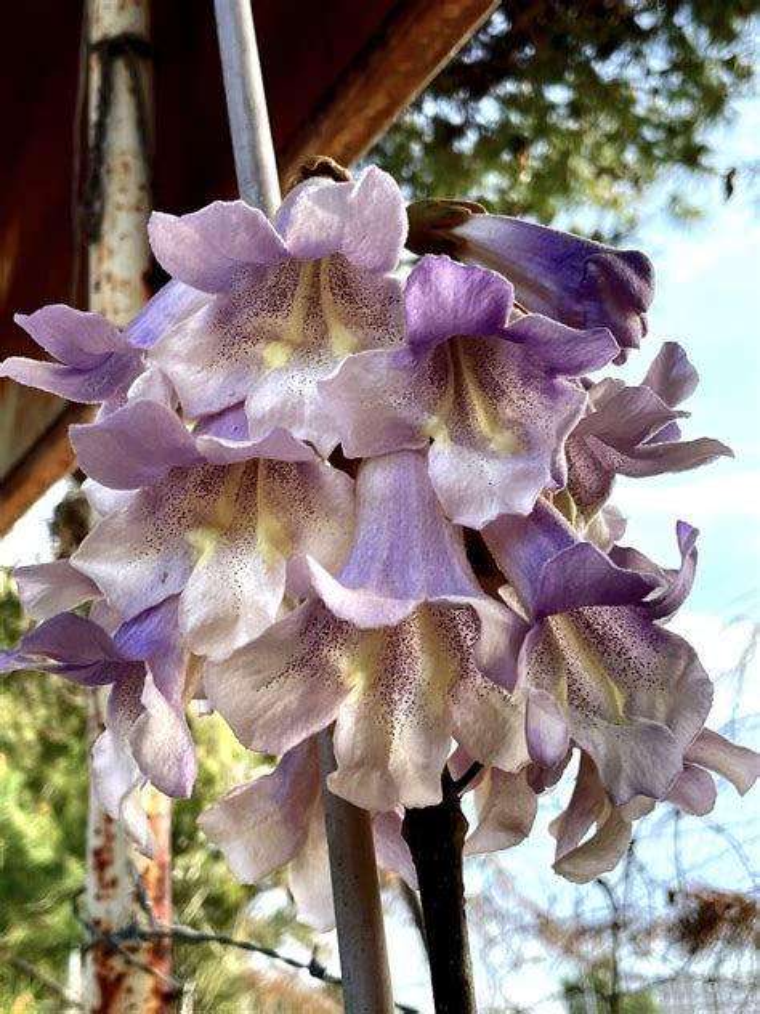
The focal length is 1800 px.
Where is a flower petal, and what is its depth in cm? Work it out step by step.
Pixel: (398, 713)
Endpoints: (372, 809), (425, 607)
Apparent size = sqrt((425 - 372)^2 + (809 - 607)^2) = 209 px
Actual size: about 3.4 cm
Distance from the camera = focal length * actual size / apparent size = 1800 * 3.4 / 209 = 29.3 cm
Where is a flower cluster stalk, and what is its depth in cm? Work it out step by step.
Pixel: (444, 897)
Endpoints: (444, 769), (454, 1013)
Apparent size = sqrt((454 - 444)^2 + (1013 - 769)^2) = 244 px
Actual size: about 4.0 cm
Distance from the camera = focal length * actual size / apparent size = 1800 * 4.0 / 244 = 29.5 cm
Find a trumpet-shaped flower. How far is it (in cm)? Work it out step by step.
Pixel: (384, 653)
Endpoints: (348, 798), (422, 454)
Apparent size = sqrt((422 - 348)^2 + (798 - 454)^2) = 352 px
Actual size: about 5.7 cm
Distance from the camera = focal length * actual size / apparent size = 1800 * 5.7 / 352 = 29.1 cm
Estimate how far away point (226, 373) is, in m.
0.314
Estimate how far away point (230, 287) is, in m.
0.317
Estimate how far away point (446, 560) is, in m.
0.297
